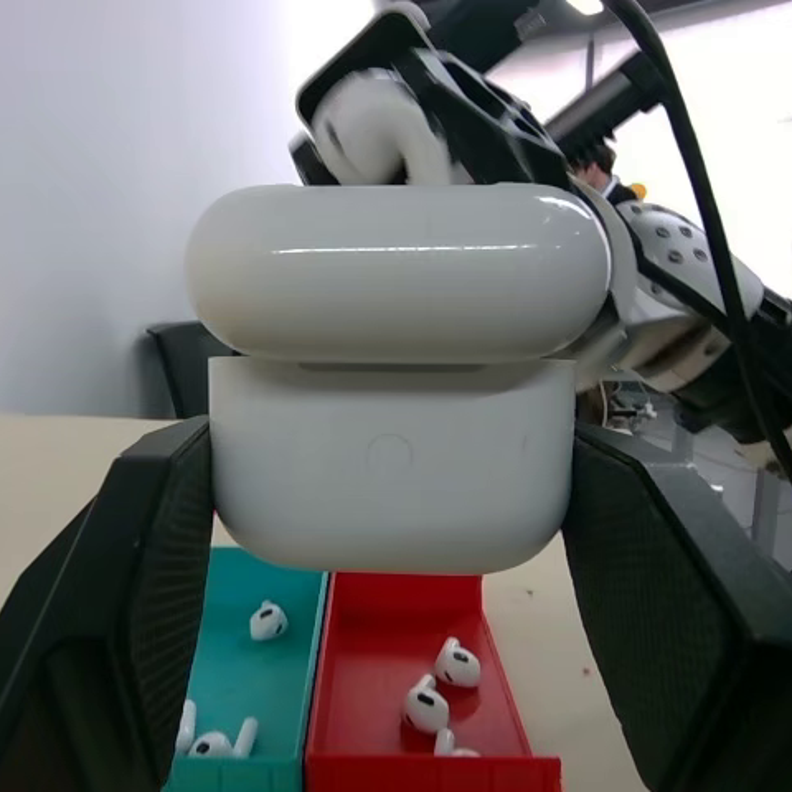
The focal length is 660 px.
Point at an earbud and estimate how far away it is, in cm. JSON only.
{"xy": [457, 667], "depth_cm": 31.0}
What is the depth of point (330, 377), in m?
0.088
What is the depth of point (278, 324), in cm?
7.9
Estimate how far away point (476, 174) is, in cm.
16.1
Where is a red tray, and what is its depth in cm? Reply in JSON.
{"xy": [353, 733], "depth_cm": 28.0}
